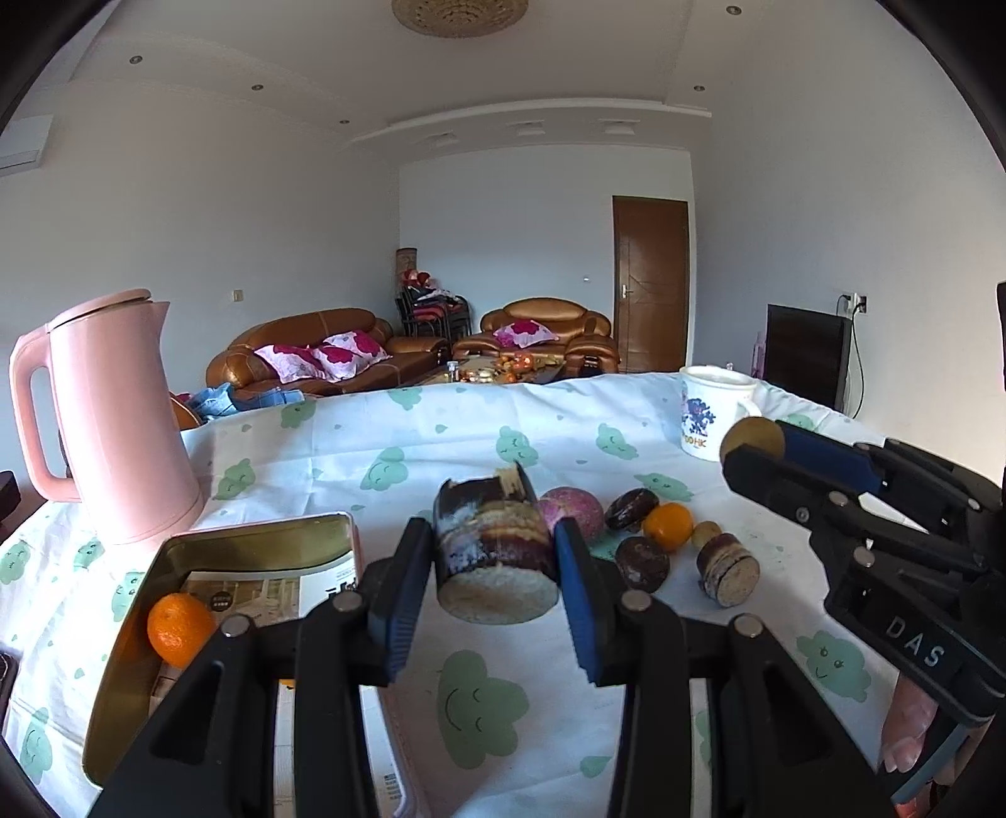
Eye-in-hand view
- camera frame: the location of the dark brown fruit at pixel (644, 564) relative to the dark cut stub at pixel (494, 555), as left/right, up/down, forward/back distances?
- right 3.8in; down 2.0in; forward 4.7in
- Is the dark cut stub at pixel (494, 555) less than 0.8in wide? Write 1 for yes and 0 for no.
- 0
